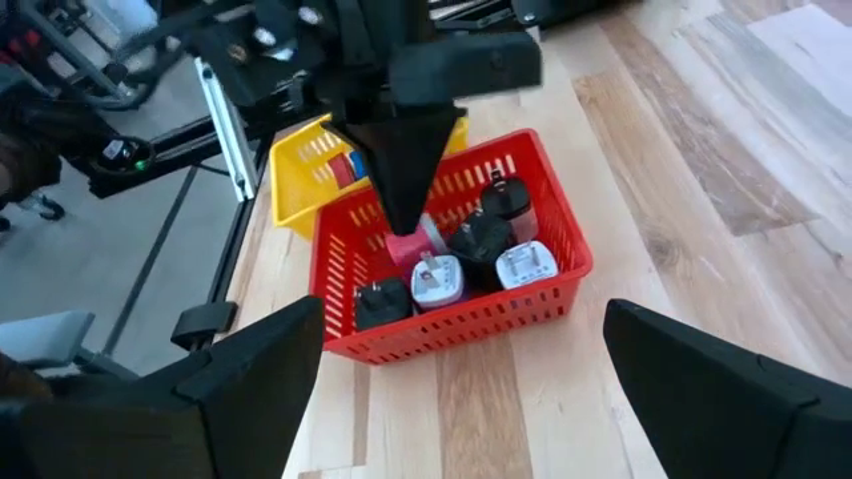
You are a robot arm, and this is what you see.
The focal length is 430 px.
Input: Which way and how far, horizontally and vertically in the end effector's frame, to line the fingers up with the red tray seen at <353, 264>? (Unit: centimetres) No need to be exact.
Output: left by 6 / down by 7
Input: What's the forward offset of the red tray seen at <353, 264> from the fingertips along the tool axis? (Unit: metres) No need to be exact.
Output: 0.18
